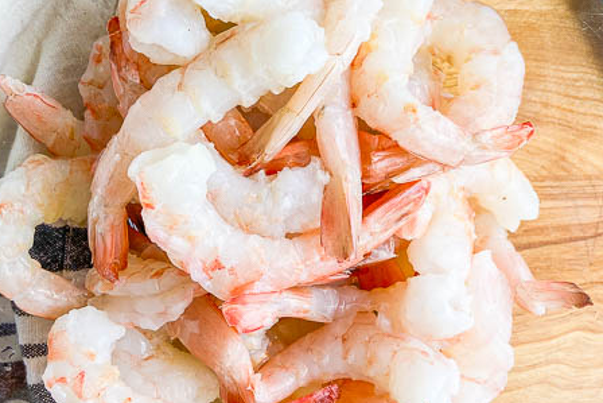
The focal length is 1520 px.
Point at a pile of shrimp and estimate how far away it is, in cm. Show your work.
Location: (277, 212)
Opposite edges: (46, 368), (514, 45)
Size in the image = √((514 - 46)² + (368 - 45)²) = 569 px
Real size ≈ 18.2 cm
Distance = focal length × real size / size in the image = 1520 × 18.2 / 569 = 48.6 cm
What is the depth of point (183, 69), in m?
0.47
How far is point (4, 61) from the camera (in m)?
0.53
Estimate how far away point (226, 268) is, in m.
0.47
